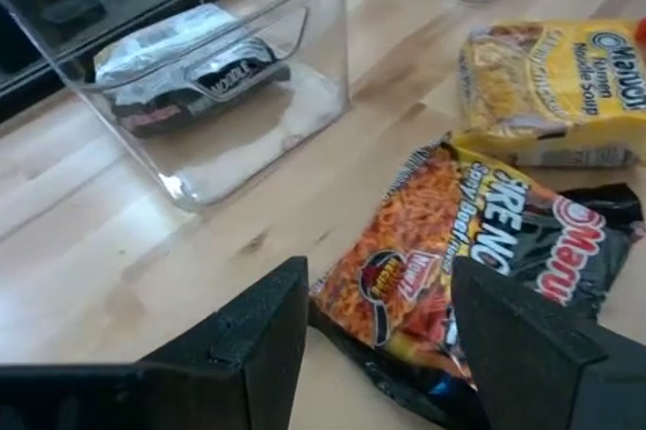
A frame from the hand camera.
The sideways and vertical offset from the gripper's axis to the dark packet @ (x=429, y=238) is 31 millimetres right and 32 millimetres down.
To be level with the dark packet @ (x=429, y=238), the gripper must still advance 89 millimetres.
